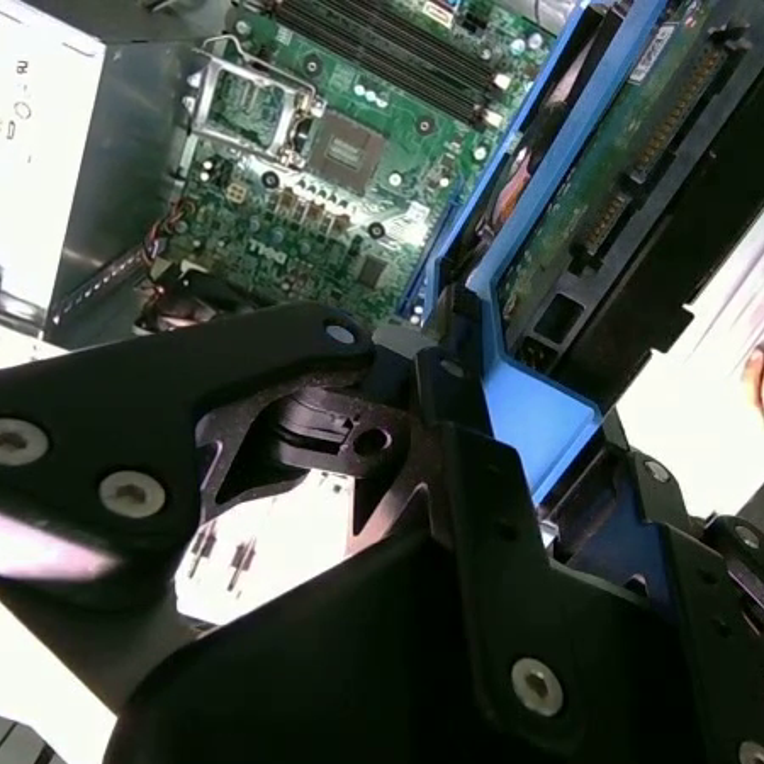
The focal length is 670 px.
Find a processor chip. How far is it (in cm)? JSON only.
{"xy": [345, 157], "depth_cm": 42.5}
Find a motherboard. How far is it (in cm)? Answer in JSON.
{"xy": [352, 117], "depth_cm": 41.5}
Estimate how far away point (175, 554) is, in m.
0.066
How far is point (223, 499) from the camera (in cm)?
9.8
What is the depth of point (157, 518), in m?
0.066
